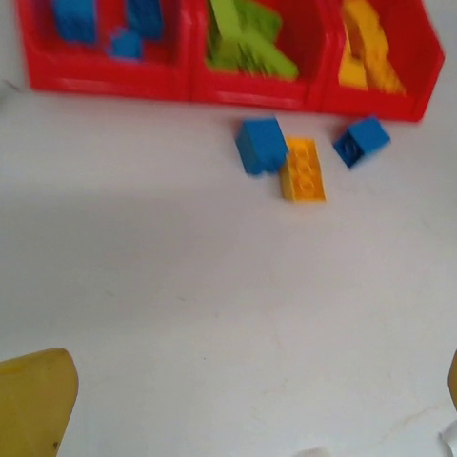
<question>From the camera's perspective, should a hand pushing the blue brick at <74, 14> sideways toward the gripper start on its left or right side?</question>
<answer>left</answer>
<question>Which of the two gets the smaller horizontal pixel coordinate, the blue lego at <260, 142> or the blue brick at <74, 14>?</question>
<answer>the blue brick</answer>
